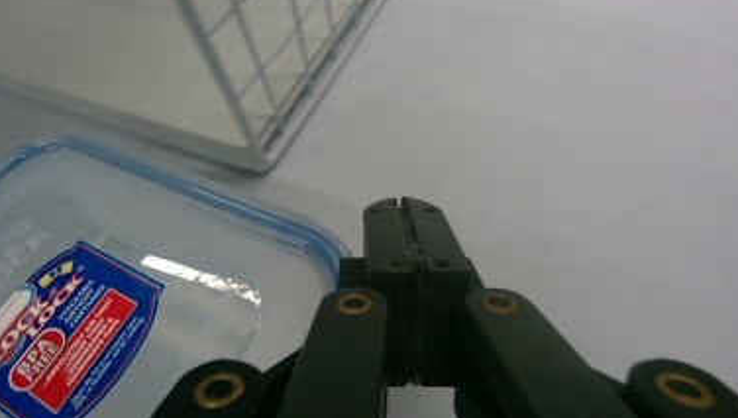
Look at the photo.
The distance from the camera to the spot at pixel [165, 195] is 17.7 cm.
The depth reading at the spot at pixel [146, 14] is 22.5 cm.
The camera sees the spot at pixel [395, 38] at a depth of 21.3 cm.
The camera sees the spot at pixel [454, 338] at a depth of 7.8 cm.
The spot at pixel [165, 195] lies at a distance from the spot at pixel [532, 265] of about 14.7 cm.
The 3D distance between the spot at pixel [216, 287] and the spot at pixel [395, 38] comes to 14.6 cm.
